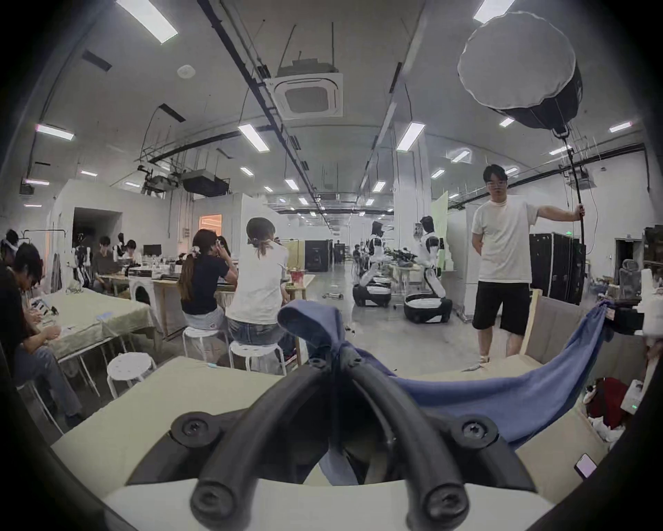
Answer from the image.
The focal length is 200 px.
Input: What's the depth to the spot at pixel column 455, row 291?
Output: Approximately 283 cm
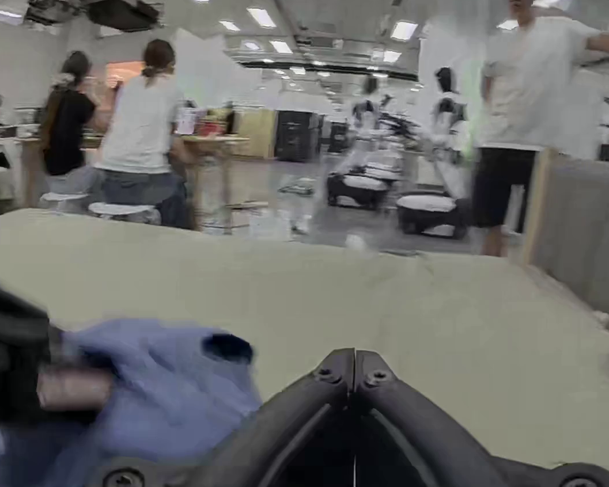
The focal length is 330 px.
Input: What's the depth to the spot at pixel column 465, row 355?
Output: Approximately 47 cm
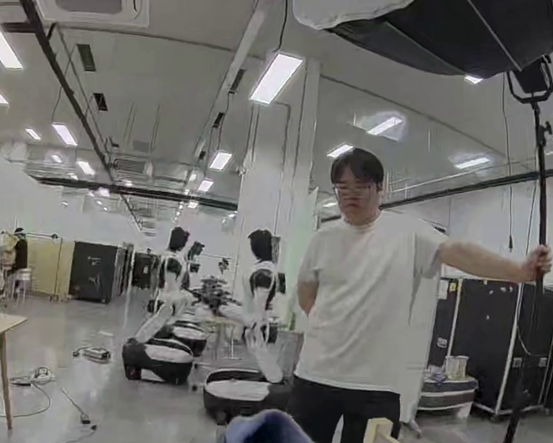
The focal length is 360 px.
Input: What's the depth to the spot at pixel column 365, row 60?
Output: Approximately 565 cm
